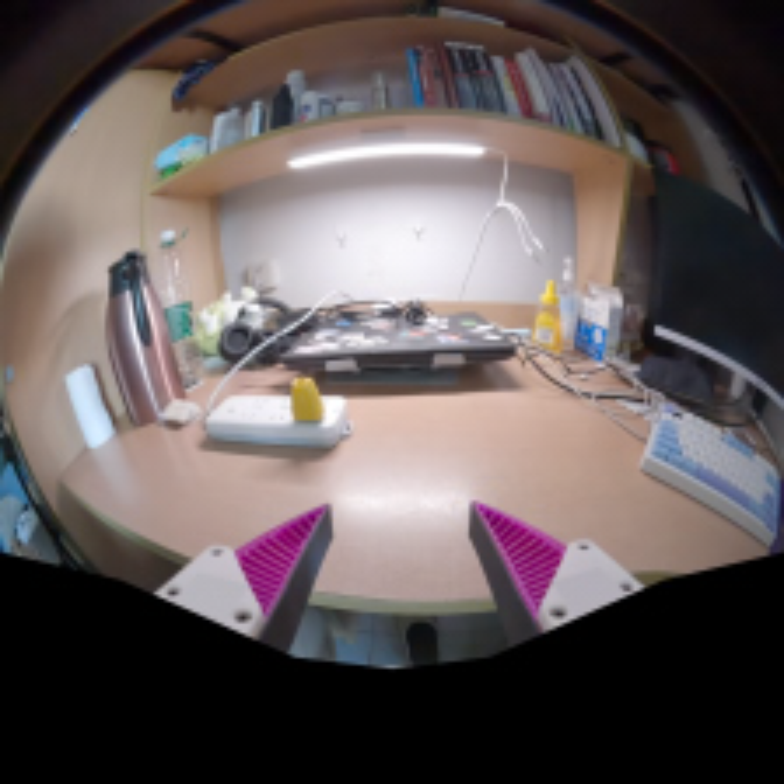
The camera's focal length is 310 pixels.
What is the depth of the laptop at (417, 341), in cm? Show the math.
True span: about 34.9 cm
Edges: (295, 341), (509, 341)
Apparent span = 509 - 295 = 214 px
Distance = focal length * true span / apparent span = 310 * 34.9 / 214 = 50.6 cm
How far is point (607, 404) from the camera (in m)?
0.373
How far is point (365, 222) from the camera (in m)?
0.758
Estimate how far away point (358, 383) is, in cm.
47.9
